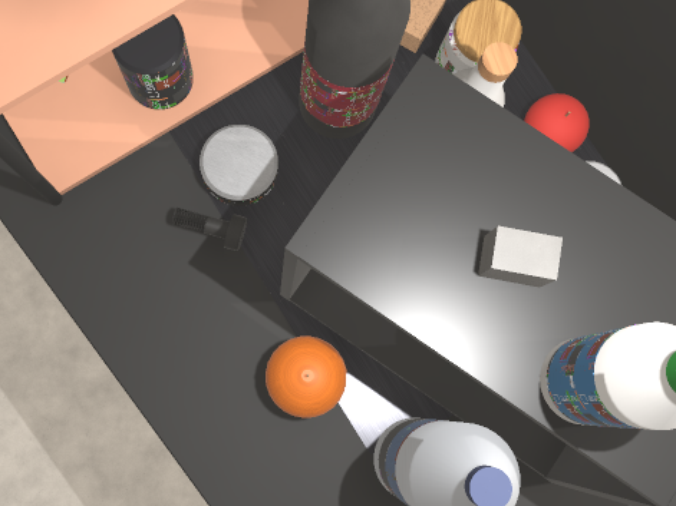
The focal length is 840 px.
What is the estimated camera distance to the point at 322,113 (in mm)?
892

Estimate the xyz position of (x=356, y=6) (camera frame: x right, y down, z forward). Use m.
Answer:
(0.014, -0.199, 0.692)

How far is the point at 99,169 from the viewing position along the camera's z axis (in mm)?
921

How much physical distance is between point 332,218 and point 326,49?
0.577 feet

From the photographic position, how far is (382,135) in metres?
0.666

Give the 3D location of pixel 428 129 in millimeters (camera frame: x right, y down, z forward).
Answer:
(70, -96, 670)

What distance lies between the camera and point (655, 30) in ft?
4.254

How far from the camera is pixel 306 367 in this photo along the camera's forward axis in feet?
2.730

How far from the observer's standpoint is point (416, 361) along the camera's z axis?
2.977ft

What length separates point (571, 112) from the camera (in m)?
0.918

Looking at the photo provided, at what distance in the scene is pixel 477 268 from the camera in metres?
0.654

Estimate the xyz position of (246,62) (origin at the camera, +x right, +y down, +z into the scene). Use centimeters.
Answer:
(-10.4, -21.5, 95.3)

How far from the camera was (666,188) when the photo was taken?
60.48 inches
